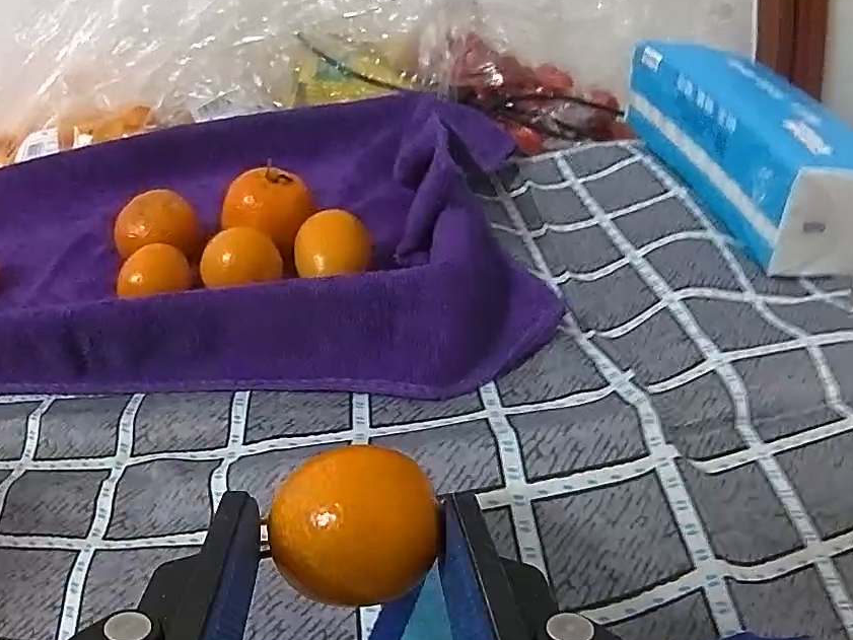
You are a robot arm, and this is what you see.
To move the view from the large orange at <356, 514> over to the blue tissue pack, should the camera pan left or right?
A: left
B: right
B
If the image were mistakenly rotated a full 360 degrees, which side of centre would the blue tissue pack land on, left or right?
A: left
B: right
B
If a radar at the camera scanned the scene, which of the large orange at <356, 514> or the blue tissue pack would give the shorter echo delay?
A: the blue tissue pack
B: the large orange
B
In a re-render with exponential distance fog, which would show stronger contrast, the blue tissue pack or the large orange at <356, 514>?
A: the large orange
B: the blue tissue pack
A
